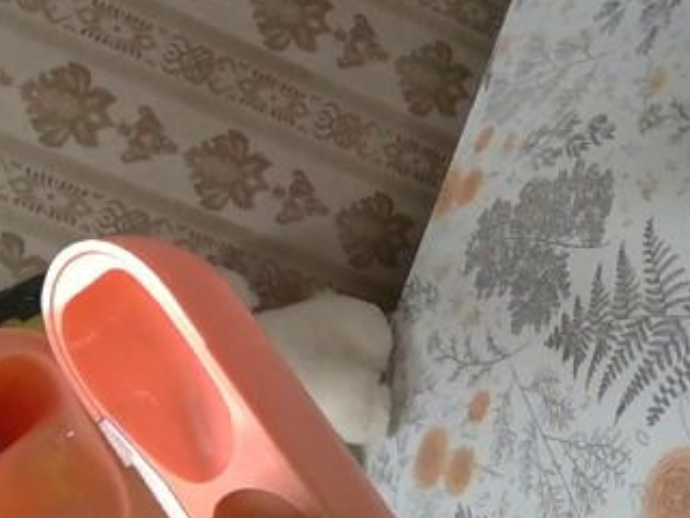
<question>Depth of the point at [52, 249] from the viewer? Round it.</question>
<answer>Approx. 66 centimeters</answer>
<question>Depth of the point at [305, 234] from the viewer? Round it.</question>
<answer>Approx. 72 centimeters</answer>
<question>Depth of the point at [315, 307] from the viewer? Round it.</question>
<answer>Approx. 65 centimeters</answer>
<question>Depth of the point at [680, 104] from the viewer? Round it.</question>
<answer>Approx. 42 centimeters</answer>
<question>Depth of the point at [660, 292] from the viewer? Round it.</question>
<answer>Approx. 39 centimeters</answer>
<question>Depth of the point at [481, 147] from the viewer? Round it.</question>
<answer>Approx. 63 centimeters</answer>
